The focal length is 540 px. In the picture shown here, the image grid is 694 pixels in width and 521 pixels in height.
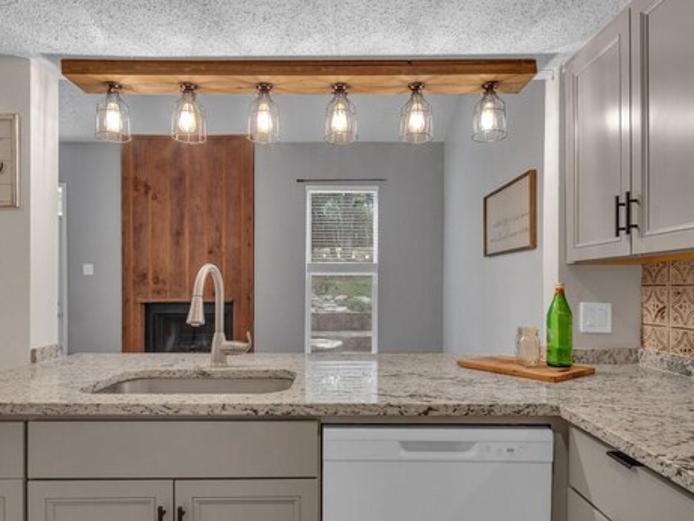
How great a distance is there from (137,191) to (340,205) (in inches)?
75.8

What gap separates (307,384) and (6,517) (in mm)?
857

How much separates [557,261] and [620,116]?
0.61 metres

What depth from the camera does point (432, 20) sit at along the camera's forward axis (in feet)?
6.22

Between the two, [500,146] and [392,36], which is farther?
[500,146]

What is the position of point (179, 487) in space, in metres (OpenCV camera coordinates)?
(-0.43, 0.58, 1.35)

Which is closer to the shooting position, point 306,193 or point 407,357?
point 407,357

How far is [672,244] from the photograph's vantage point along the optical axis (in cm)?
142

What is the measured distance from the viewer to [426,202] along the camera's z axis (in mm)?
5206

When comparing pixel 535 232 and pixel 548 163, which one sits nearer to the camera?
pixel 548 163

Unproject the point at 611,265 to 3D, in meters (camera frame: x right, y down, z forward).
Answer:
(0.98, 0.02, 2.08)

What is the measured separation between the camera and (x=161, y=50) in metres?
2.05

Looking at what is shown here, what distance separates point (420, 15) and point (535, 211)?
151 cm

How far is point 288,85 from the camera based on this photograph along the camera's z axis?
2.08 metres

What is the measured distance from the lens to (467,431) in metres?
1.40

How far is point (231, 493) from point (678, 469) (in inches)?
38.8

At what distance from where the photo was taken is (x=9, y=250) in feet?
6.66

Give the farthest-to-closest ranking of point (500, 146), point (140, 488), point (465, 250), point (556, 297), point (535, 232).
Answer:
point (465, 250), point (500, 146), point (535, 232), point (556, 297), point (140, 488)

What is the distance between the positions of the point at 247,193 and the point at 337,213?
87 centimetres

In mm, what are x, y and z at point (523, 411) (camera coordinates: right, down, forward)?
(443, 384, 1390)

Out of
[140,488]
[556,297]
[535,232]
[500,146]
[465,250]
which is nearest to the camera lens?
[140,488]

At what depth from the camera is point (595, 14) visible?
1.89m

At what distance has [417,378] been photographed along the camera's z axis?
67.8 inches
